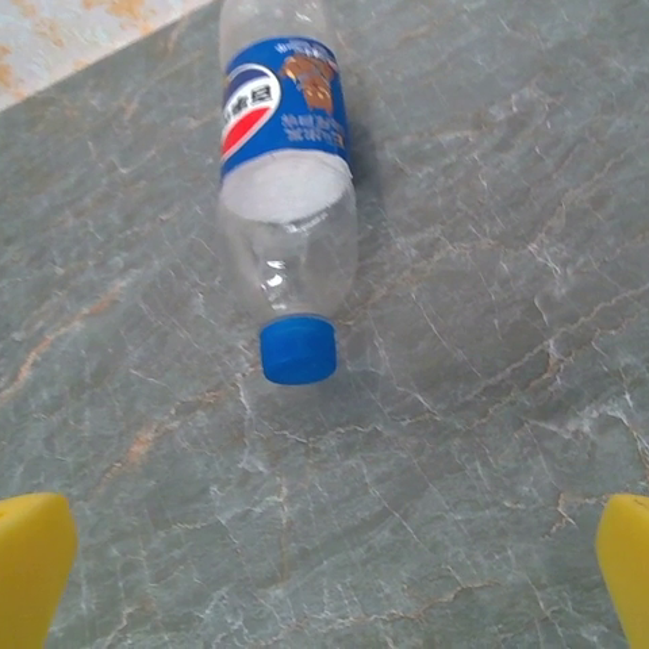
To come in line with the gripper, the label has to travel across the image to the right.
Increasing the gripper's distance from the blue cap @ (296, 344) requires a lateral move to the right.
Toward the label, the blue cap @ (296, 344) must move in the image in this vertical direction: up.
